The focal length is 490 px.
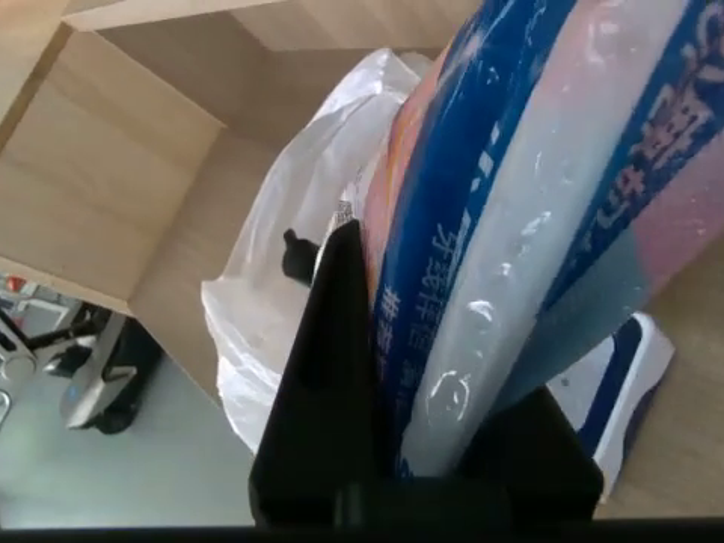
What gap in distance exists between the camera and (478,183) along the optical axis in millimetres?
63

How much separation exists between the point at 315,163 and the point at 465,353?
1.454 feet

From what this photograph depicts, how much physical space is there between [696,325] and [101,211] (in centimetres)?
71.8

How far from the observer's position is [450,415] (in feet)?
0.221

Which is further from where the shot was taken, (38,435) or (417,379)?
(38,435)

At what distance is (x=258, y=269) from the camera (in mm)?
502

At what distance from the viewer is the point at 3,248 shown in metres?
0.636

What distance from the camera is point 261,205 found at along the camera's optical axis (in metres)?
0.494

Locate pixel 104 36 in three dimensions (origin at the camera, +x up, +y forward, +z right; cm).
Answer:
(30.2, 61.6, -33.1)

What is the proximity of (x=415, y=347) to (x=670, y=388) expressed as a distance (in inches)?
12.44

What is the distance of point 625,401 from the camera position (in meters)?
0.284

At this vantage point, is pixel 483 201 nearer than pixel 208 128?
Yes

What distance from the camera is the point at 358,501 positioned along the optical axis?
6.1 cm

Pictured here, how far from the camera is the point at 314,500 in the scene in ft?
0.217

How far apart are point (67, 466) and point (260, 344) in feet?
7.047

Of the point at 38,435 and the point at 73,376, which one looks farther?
the point at 38,435

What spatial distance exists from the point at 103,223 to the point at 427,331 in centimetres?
75.4

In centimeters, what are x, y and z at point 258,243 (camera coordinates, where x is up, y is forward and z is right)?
(2.9, 49.7, -10.5)

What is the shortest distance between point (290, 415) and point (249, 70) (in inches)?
30.42

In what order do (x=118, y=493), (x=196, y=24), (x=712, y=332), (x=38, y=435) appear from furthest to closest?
(x=38, y=435)
(x=118, y=493)
(x=196, y=24)
(x=712, y=332)

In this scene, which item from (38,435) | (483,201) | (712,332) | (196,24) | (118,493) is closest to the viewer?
(483,201)

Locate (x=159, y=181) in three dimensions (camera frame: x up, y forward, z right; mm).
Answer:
(138, 742, -311)

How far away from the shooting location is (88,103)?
64.1cm
